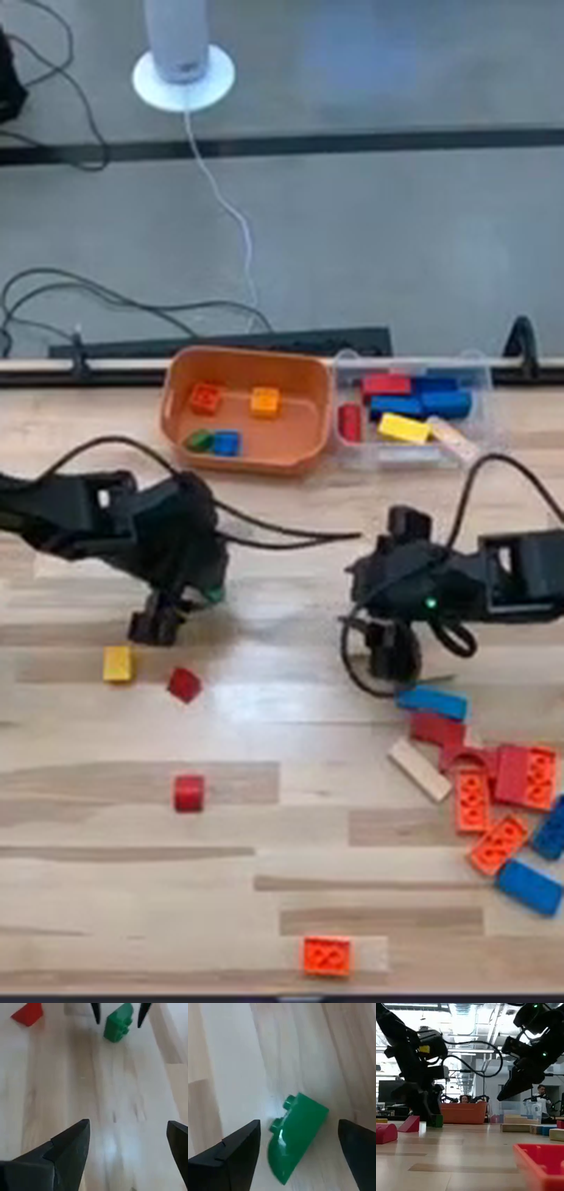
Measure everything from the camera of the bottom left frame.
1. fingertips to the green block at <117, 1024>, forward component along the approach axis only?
around 13.1 cm
